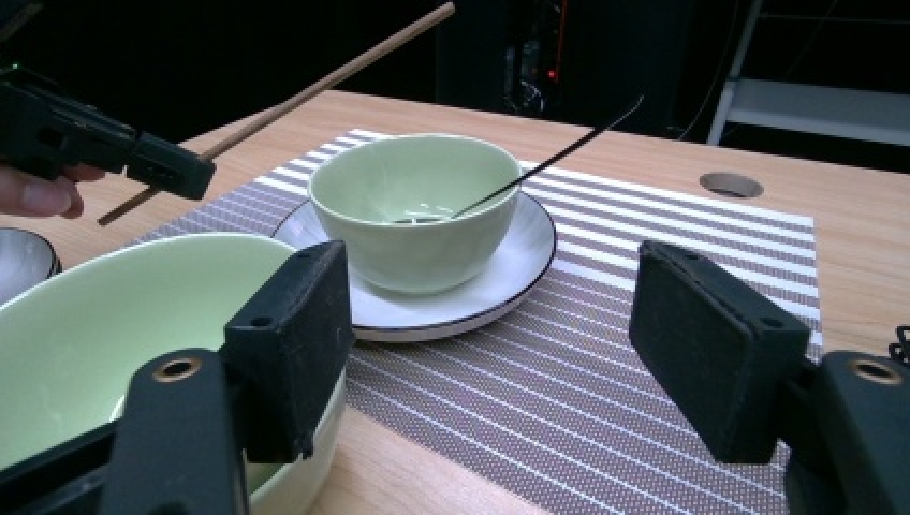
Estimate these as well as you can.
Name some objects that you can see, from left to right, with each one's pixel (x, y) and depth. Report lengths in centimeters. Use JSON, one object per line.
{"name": "light green bowl", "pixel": [71, 346], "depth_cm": 17.8}
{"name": "light green bowl", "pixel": [391, 202], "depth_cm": 32.3}
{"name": "white plate", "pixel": [529, 247], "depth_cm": 30.2}
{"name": "striped placemat", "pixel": [552, 402], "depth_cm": 22.3}

